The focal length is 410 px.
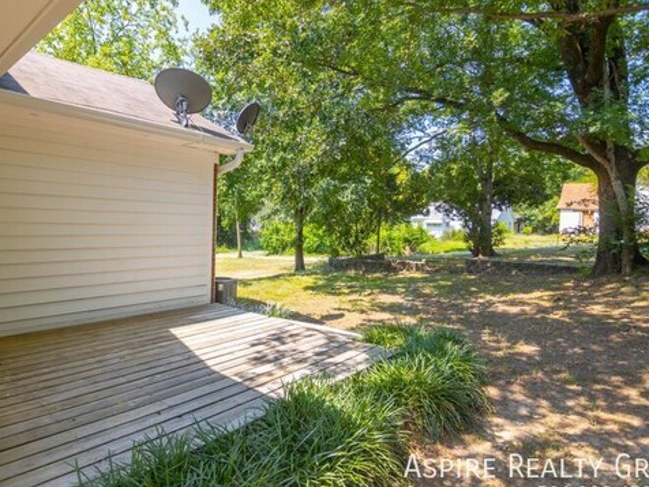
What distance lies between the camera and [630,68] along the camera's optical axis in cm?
893

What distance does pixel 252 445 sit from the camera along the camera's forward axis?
2551 mm

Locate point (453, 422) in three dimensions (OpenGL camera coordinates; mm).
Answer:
(1020, -1428, -3453)

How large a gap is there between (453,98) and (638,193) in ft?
14.2

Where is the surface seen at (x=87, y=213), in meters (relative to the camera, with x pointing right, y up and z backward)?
(-2.95, 0.38, -4.92)

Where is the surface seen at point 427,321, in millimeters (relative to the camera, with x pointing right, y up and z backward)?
(1594, -1211, -6682)

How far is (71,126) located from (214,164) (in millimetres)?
2095

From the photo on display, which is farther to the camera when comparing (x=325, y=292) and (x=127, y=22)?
(x=127, y=22)

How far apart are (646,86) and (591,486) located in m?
8.86

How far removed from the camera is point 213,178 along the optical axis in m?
6.30

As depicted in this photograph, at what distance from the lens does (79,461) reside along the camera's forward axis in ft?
7.66

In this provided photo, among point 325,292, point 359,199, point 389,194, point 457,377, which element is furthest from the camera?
point 389,194

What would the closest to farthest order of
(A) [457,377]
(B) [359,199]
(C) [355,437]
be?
(C) [355,437] < (A) [457,377] < (B) [359,199]

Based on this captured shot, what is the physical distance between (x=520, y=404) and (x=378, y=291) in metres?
5.68

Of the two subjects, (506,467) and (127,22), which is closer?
(506,467)

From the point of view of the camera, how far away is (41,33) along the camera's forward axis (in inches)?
94.4

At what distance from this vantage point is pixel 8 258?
4298mm

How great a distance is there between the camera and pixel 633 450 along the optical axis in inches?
125

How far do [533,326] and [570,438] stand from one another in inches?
125

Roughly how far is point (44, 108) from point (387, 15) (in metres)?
4.66

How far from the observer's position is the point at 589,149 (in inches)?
343

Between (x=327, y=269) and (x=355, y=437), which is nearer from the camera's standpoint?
(x=355, y=437)

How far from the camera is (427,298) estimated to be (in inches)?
339
